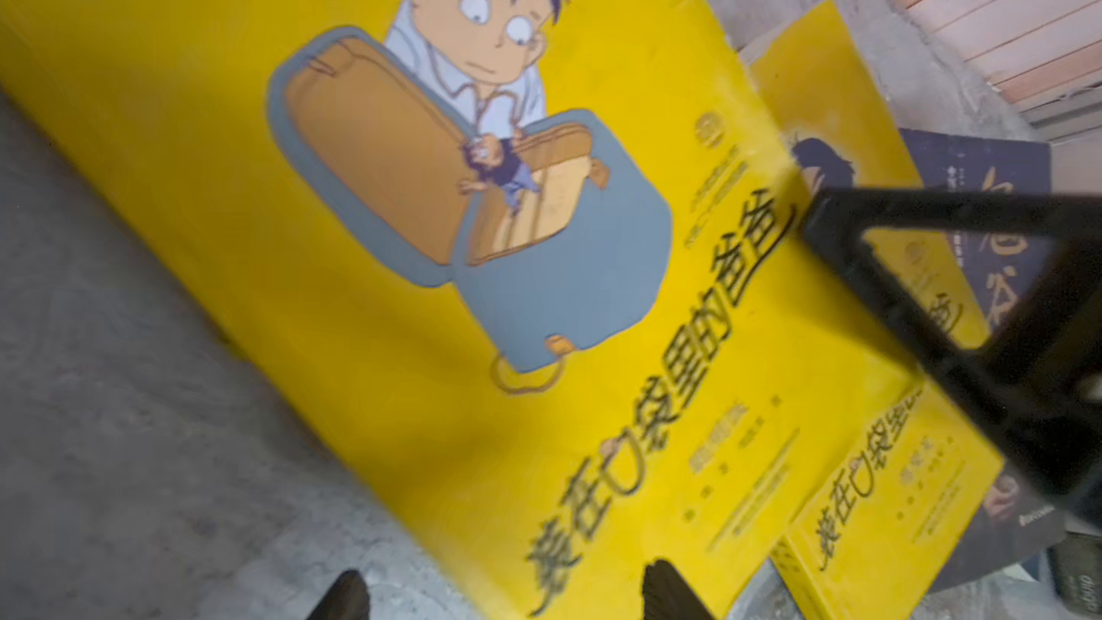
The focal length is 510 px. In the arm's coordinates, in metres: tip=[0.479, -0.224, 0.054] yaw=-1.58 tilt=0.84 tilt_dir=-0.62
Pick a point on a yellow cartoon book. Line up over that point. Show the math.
Yellow cartoon book: at (399, 94)
Spot straight below the gripper: (449, 553)
Gap right in the picture ≈ -0.020 m
Gap up in the picture ≈ 0.093 m
Picture right, in the arm's axes = (cos(yaw), sin(yaw)) = (cos(-1.58), sin(-1.58)) = (-0.009, -1.000)
Picture up, in the arm's axes = (-sin(yaw), cos(yaw)) = (1.000, -0.009)
Move = gap right * picture right + gap up * picture up = -0.020 * (-0.009, -1.000) + 0.093 * (1.000, -0.009) = (0.093, 0.019) m
New position = tip + move = (0.479, -0.224) + (0.093, 0.019) = (0.572, -0.205) m
Length of the move = sqrt(0.093^2 + 0.019^2) = 0.095 m
Lined up already (within 0.02 m)? 0.095 >= 0.02, so no
